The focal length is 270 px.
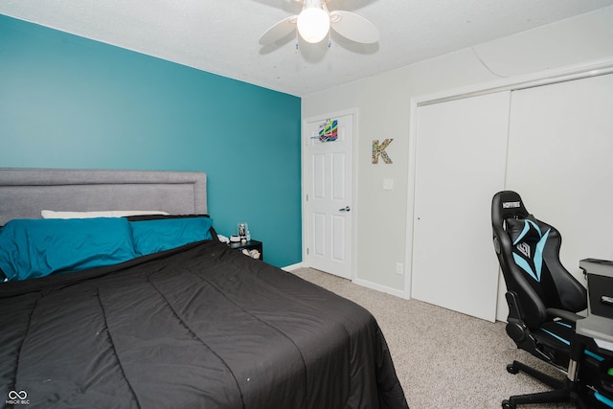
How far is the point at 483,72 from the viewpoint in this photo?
2344 millimetres

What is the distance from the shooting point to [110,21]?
2.00 metres

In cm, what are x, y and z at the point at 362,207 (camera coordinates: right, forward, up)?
(69, 329, -4)

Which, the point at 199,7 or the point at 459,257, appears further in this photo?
the point at 459,257

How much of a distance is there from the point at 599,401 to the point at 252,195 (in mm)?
3187

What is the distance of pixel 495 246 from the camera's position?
5.28 ft

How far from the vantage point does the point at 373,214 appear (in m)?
3.20

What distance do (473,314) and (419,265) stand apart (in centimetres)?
64

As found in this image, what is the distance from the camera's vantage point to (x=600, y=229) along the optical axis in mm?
1951

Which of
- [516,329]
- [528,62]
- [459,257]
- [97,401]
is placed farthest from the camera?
[459,257]

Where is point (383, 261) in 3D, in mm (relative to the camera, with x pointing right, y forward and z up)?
(910, 3131, -667)

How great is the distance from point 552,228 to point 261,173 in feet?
9.38

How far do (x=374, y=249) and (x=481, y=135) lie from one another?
5.28 feet

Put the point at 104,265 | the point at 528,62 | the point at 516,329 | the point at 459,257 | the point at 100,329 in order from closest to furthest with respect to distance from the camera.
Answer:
the point at 100,329
the point at 516,329
the point at 104,265
the point at 528,62
the point at 459,257

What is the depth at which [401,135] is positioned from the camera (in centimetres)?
287

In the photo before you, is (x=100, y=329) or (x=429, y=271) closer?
(x=100, y=329)

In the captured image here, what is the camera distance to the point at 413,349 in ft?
6.81

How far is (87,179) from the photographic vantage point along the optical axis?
2209mm

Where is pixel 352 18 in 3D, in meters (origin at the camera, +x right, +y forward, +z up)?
(0.26, 1.48, 1.04)

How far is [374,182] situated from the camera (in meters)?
3.16

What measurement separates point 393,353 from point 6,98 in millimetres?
3452

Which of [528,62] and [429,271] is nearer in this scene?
[528,62]

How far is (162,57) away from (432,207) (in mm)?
3088
